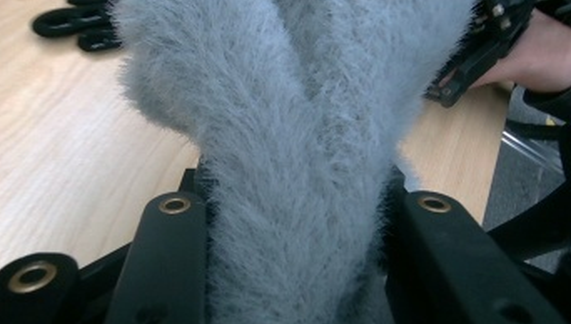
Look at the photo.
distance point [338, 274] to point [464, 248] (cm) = 2.5
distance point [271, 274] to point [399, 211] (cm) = 3.1
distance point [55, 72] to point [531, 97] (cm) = 40.2
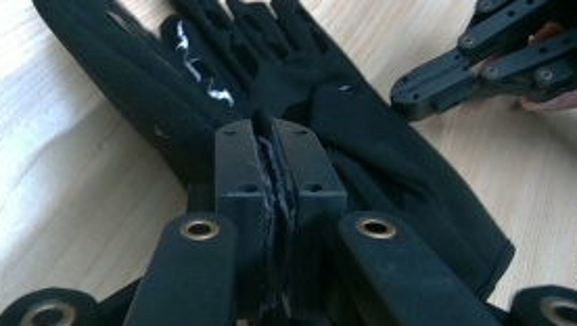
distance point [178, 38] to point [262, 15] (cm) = 5.6
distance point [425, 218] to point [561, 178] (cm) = 16.0
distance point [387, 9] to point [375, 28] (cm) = 3.0
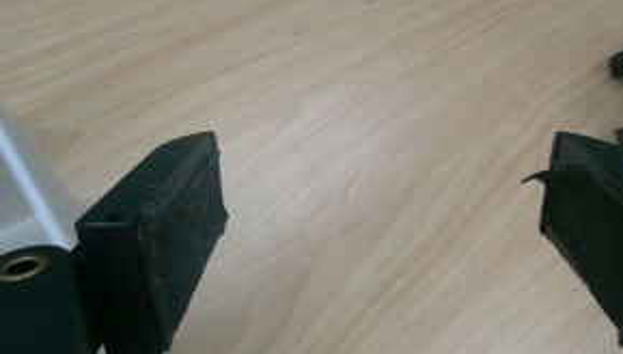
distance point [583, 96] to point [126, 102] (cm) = 36.5
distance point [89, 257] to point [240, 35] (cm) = 32.6
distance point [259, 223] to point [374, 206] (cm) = 7.6
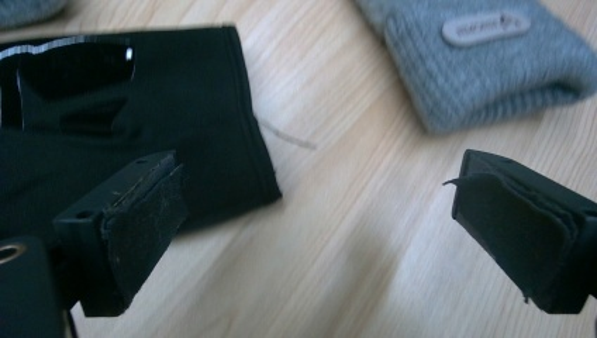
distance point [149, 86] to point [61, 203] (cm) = 5.8
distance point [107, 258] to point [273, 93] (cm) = 10.9
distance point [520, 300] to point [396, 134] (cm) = 8.4
